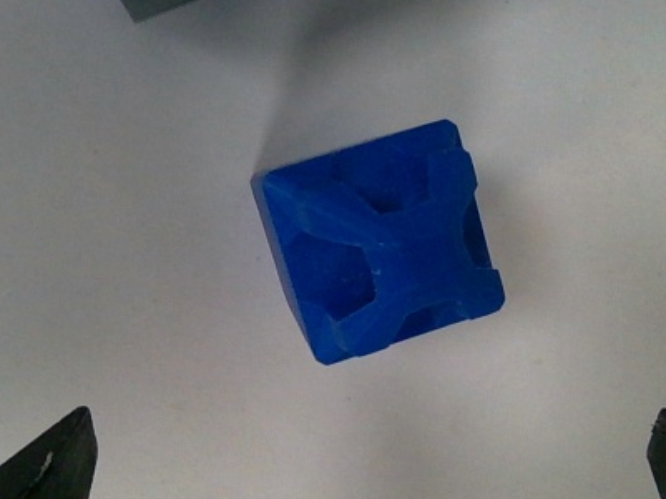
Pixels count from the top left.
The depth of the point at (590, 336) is 24 centimetres.
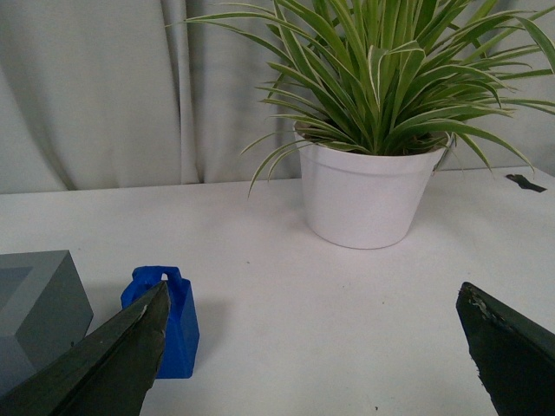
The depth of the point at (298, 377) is 28 centimetres.
